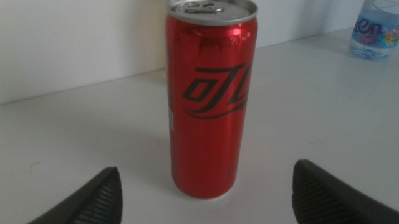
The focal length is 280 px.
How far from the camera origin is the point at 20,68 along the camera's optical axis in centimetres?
33.4

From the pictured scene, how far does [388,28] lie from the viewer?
1.379ft

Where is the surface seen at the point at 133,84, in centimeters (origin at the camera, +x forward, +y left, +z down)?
(39.4, 9.2, -3.8)

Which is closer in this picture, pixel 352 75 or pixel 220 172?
pixel 220 172

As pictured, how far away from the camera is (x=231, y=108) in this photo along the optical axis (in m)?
0.19

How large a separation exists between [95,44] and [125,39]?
3.8cm

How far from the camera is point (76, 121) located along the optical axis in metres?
0.33

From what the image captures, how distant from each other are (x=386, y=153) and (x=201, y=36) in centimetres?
24.8

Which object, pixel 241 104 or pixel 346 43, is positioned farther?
pixel 346 43

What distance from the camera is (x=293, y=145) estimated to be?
299 mm

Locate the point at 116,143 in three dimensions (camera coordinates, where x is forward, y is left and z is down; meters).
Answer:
(0.297, 0.087, 0.033)

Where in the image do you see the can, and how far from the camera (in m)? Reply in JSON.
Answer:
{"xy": [209, 93], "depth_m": 0.175}

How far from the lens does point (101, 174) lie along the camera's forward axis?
0.349 feet

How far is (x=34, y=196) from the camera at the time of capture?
0.792ft

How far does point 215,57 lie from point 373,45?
394mm

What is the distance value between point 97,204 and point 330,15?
21.20 inches

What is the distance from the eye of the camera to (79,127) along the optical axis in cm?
31.6

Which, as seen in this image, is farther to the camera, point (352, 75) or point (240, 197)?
point (352, 75)
